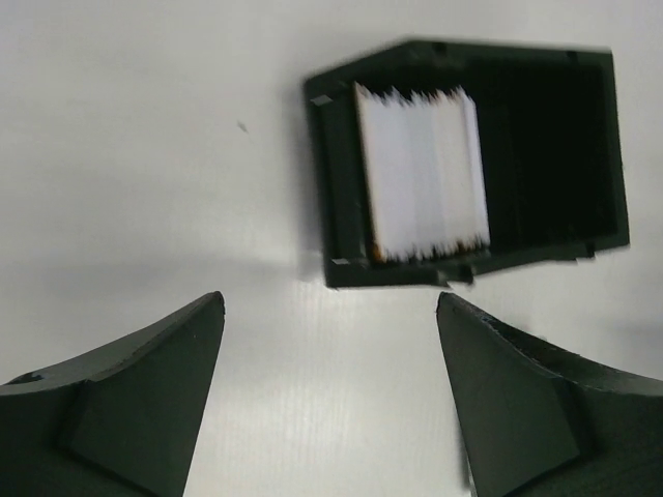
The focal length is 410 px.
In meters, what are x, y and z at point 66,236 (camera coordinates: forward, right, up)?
(0.213, -0.137, 0.010)

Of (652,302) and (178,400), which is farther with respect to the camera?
(652,302)

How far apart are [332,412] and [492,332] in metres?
0.186

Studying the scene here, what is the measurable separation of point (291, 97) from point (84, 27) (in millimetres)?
114

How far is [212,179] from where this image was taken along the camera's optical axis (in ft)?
0.771

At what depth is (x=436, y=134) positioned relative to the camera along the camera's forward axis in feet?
0.695

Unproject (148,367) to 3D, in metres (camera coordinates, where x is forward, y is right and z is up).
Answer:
(0.090, -0.040, -0.025)

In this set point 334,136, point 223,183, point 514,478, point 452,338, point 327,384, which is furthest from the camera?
point 327,384

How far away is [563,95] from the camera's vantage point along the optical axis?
0.237 meters

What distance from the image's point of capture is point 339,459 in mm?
265

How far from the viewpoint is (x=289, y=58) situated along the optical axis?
0.249 meters

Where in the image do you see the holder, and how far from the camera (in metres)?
[549,154], 0.254 metres

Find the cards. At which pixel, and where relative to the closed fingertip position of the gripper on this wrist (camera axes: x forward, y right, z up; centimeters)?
[423,175], offset (6.0, 5.1, 5.9)

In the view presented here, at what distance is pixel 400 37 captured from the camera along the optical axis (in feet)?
0.888

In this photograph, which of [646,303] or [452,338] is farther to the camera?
[646,303]

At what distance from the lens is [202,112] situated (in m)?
0.233

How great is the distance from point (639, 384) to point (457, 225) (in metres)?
0.156

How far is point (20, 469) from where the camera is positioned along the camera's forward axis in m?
0.058

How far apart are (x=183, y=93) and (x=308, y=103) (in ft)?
0.235
